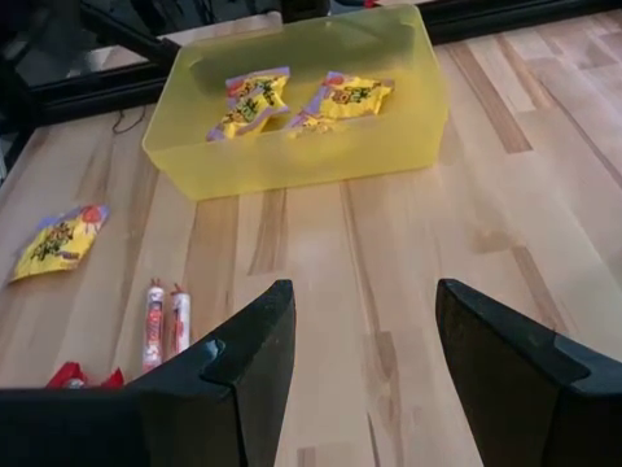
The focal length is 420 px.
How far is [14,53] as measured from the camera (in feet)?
1.634

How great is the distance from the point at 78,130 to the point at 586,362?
585 millimetres

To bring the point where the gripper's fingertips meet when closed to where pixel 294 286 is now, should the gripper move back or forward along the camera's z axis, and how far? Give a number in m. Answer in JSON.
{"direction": "forward", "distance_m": 0.209}

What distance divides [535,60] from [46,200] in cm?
53.4

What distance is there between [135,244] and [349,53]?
0.304 metres

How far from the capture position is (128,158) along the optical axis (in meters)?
0.467

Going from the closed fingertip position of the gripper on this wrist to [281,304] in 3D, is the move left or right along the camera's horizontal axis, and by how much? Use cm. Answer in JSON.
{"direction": "left", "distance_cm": 2.3}

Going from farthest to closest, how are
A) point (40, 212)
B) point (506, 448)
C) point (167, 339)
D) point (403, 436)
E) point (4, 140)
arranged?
1. point (4, 140)
2. point (40, 212)
3. point (167, 339)
4. point (403, 436)
5. point (506, 448)

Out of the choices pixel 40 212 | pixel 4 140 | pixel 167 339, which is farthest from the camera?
pixel 4 140

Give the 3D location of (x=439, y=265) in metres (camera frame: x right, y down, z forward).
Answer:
(0.094, 0.023, 0.302)

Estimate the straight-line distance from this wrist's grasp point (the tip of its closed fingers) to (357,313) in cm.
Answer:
18.8

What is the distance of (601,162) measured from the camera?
12.97 inches

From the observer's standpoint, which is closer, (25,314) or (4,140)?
(25,314)

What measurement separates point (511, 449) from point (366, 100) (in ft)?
1.275

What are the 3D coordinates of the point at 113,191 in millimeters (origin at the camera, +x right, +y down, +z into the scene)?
(-198, -42, 435)

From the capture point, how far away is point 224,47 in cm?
46.6

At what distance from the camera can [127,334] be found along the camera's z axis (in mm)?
322

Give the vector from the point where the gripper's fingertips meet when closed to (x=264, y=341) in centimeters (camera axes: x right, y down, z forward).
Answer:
(-2.5, 0.1, -3.6)

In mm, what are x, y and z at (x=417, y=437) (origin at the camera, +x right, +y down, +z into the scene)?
(60, 115, 235)

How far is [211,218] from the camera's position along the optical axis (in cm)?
38.1

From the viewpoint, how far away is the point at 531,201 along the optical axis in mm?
320

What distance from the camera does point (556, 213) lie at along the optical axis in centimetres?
30.8

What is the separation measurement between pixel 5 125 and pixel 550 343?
63.3cm

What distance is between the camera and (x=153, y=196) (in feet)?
1.366

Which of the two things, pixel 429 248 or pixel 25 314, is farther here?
pixel 25 314

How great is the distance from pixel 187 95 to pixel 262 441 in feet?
1.390

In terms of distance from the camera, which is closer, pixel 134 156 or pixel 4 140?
pixel 134 156
